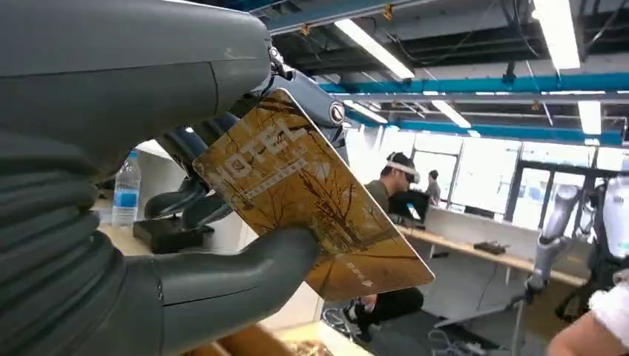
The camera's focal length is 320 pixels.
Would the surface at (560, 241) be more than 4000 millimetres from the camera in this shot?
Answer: no
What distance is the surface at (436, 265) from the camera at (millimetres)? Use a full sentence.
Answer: The surface at (436, 265) sits 2171 millimetres from the camera.
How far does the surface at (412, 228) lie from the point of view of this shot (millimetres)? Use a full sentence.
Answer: In this image, the depth of the surface at (412, 228) is roughly 2279 millimetres.
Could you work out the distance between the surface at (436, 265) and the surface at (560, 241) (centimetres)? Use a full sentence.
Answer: The surface at (436, 265) and the surface at (560, 241) sit about 78.1 centimetres from each other.
